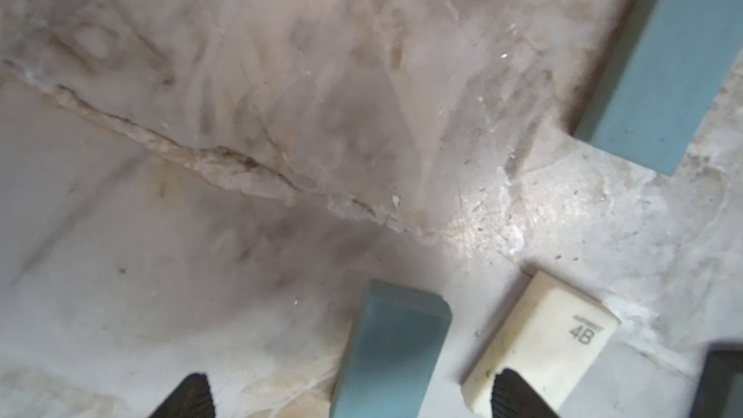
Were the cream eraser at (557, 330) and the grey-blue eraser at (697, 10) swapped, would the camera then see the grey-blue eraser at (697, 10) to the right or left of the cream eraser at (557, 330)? left
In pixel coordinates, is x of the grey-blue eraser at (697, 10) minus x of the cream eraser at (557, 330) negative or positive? positive
